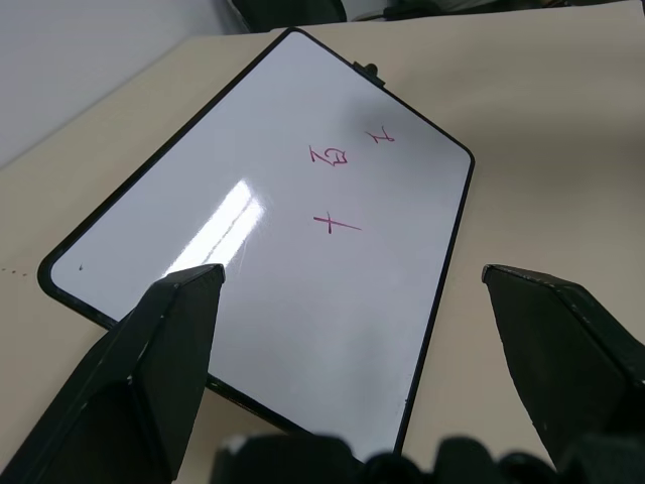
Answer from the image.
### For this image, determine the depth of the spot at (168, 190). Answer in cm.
21.6

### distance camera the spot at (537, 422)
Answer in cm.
7.9

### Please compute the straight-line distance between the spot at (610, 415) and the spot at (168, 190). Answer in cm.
21.0

